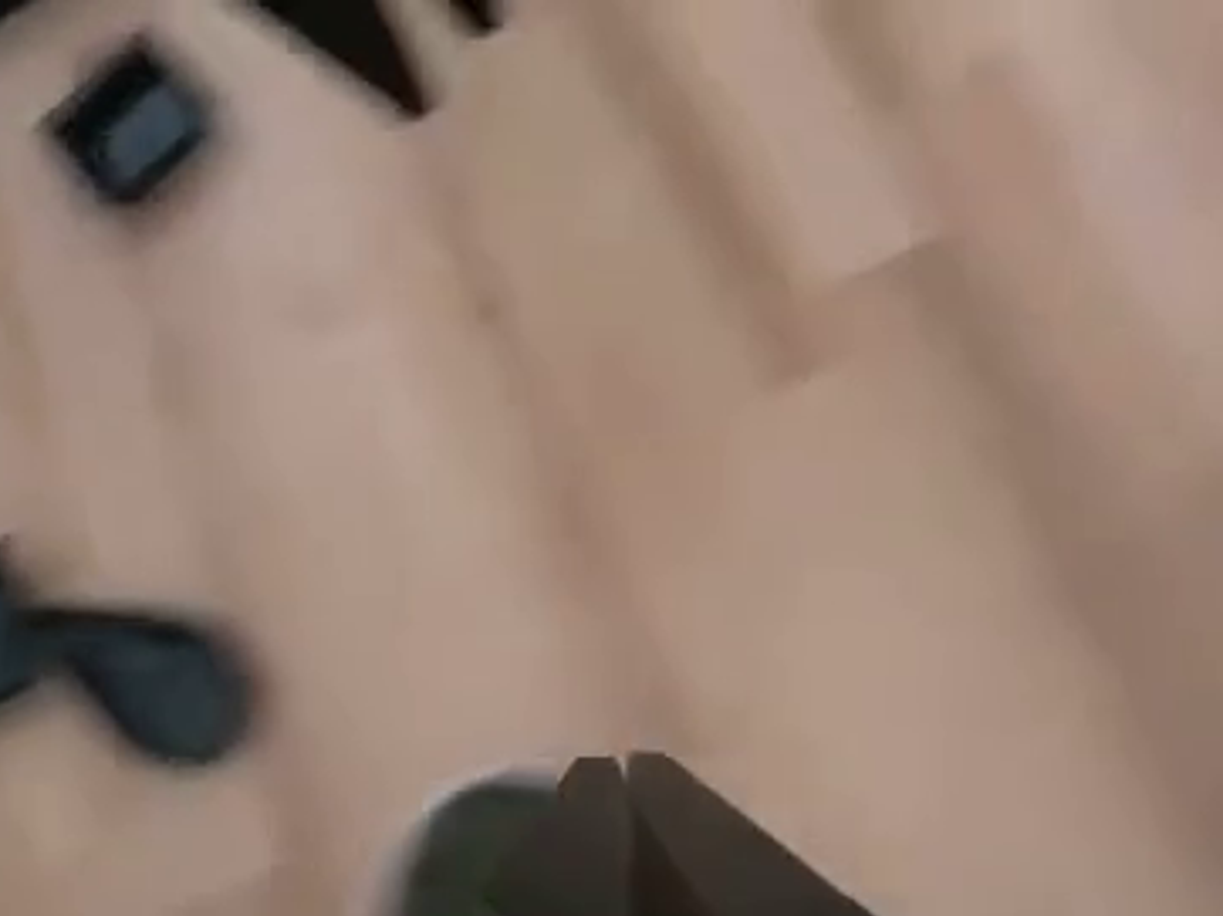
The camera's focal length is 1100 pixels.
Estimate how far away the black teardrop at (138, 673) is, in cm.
37.0
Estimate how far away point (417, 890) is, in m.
0.27
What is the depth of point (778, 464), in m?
0.34
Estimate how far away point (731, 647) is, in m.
0.33
